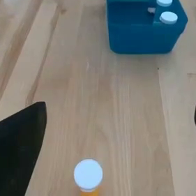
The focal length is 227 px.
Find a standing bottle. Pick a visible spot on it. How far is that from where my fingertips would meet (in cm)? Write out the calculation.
Where the fingertips would meet: pixel (121, 110), depth ~ 10.9 cm
Standing bottle: pixel (88, 175), depth ~ 20.1 cm
Ahead = object depth - fingertip depth = 20.1 - 10.9 = 9.2 cm
Right of the fingertips ~ -2.0 cm
Down from the fingertips ~ 7.4 cm
Straight-line distance = sqrt(ahead**2 + right**2 + down**2) = sqrt(9.2**2 + (-2.0)**2 + 7.4**2) = 12.0 cm
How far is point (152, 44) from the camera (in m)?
0.370
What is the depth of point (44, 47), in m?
0.399
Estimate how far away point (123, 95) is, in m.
0.333
